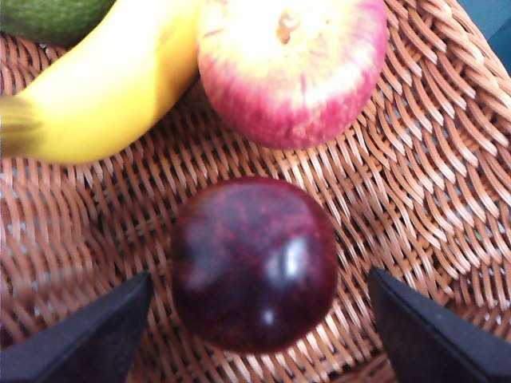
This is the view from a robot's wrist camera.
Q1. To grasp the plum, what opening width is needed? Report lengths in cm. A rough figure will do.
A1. about 5 centimetres

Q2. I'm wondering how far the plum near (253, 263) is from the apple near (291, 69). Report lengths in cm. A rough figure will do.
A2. about 6 centimetres

